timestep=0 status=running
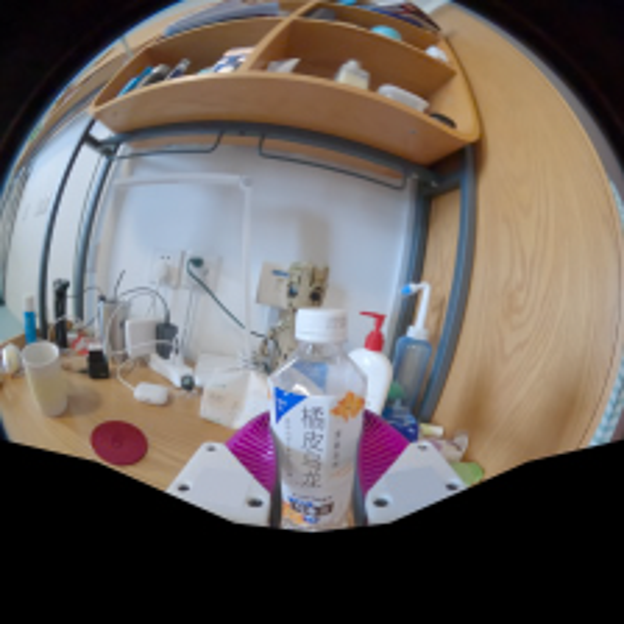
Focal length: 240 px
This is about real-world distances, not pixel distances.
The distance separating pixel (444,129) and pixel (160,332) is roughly 615 mm.
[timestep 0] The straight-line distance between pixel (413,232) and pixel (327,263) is 217 mm.
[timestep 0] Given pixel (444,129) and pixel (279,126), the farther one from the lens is pixel (279,126).
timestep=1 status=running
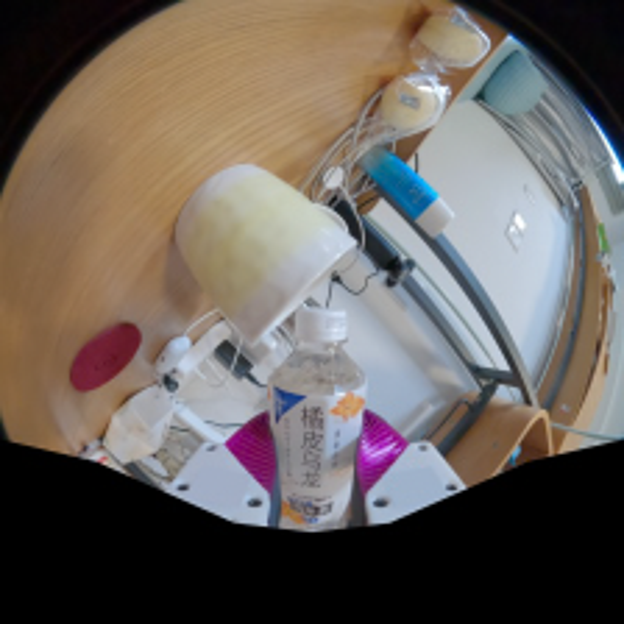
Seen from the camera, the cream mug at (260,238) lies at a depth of 103 mm.
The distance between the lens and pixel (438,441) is 422 mm.
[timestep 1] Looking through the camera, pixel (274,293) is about 102 mm away.
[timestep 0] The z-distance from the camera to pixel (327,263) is 531 mm.
